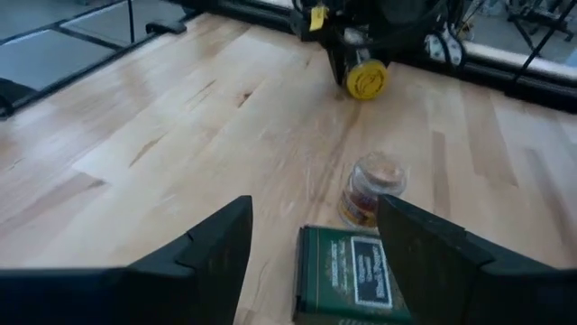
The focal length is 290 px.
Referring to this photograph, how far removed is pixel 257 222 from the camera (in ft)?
0.757

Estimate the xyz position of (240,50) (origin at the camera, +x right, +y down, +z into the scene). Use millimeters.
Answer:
(-71, -165, 436)

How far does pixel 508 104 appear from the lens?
41.4cm

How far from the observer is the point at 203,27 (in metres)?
0.478

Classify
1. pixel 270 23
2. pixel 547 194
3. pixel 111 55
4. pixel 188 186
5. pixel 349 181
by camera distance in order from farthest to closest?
pixel 270 23 > pixel 111 55 > pixel 547 194 > pixel 188 186 > pixel 349 181

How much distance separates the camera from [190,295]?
0.056 meters

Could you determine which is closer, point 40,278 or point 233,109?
point 40,278

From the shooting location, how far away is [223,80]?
14.58 inches

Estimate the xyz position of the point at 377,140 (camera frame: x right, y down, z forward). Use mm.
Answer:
(99, -22, 322)

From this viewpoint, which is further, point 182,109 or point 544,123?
point 544,123

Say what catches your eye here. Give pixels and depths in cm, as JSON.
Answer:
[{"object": "dark green box", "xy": [354, 270], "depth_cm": 17.7}, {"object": "small jar", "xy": [371, 188], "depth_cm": 20.6}]

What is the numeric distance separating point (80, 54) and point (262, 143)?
243.5cm

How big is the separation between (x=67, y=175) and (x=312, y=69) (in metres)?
0.318

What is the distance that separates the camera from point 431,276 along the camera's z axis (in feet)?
0.237

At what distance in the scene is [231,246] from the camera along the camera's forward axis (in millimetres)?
80

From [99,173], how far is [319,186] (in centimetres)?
19.0

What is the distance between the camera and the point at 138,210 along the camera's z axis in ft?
0.739

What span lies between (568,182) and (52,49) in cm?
282.2
